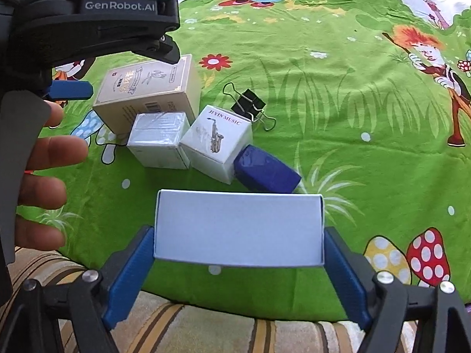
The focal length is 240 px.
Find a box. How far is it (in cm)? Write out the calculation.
Pixel: (203, 228)
Edge pixels: (238, 266), (240, 193)
Apparent size = √((240 - 238)² + (266 - 193)²) = 73 px
Real size ≈ 3.5 cm
Distance = focal length · real size / apparent size = 240 · 3.5 / 73 = 11.5 cm
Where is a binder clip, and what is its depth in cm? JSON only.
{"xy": [249, 105], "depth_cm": 21.0}
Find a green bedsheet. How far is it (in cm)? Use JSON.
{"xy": [300, 28], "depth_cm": 29.4}
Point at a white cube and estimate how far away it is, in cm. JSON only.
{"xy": [156, 135], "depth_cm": 17.8}
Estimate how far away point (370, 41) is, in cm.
27.6
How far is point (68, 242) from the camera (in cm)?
18.4
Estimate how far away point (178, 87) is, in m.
0.19
